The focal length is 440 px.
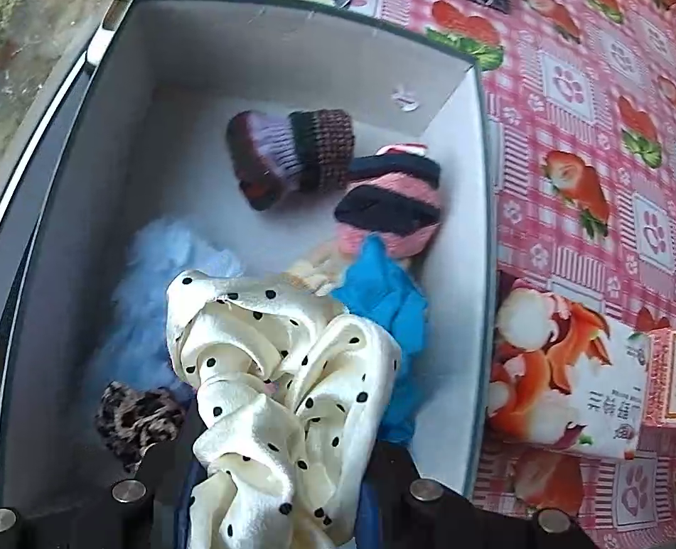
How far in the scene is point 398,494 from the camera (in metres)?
0.08

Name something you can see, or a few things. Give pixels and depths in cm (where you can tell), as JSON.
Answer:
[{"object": "blue cloth", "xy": [394, 326]}, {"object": "grey box", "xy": [483, 211], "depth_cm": 20.7}, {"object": "cream polka-dot scrunchie", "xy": [279, 432], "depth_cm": 8.1}]

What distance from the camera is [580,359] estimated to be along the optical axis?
0.769 feet

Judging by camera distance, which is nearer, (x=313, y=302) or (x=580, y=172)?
(x=313, y=302)

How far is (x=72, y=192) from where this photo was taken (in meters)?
0.17

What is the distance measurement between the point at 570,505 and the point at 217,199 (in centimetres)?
35.1

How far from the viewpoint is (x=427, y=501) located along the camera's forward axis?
75mm

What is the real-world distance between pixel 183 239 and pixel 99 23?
0.69 meters

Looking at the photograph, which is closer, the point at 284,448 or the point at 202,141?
the point at 284,448

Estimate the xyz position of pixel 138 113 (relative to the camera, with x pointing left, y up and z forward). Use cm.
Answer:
(12.4, 10.6, 24.6)

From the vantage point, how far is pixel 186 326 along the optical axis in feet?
0.32

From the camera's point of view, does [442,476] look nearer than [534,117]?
Yes

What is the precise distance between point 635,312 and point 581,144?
0.16m

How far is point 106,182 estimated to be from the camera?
216mm

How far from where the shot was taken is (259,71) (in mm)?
260

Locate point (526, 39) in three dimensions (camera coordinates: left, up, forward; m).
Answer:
(-0.207, 0.247, 0.385)

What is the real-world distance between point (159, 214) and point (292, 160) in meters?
0.09

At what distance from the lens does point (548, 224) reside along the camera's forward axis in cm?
33.0
